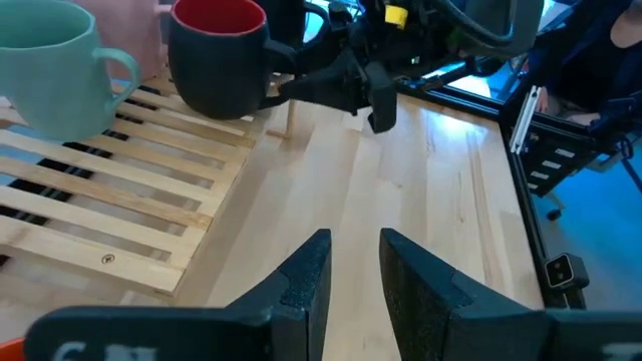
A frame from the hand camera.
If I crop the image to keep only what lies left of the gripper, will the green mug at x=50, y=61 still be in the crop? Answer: Yes.
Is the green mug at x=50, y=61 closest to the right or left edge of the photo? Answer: Left.
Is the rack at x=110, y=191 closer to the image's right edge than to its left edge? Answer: No.
